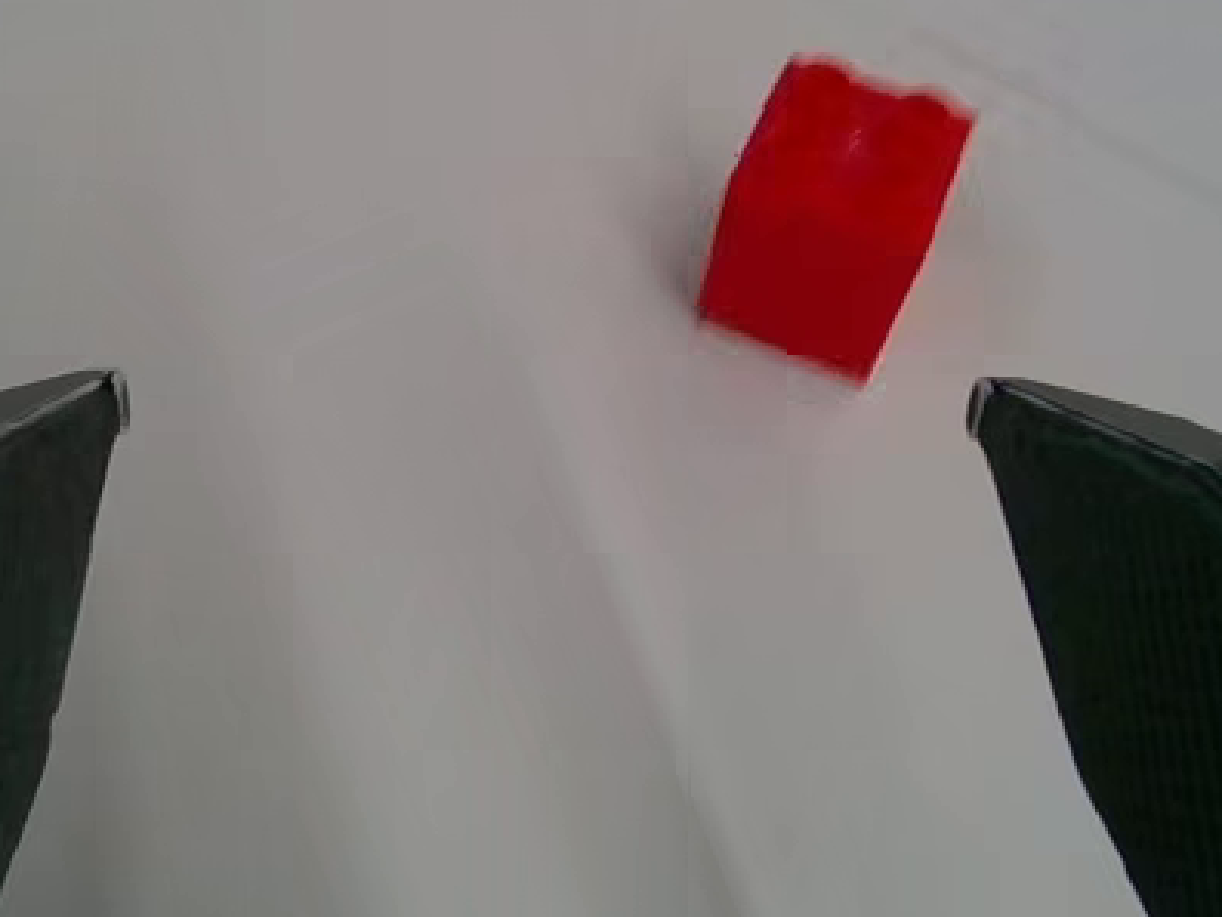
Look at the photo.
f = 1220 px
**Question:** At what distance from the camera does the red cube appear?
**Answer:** around 19cm

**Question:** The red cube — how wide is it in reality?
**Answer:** around 3cm

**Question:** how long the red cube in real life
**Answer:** around 5cm

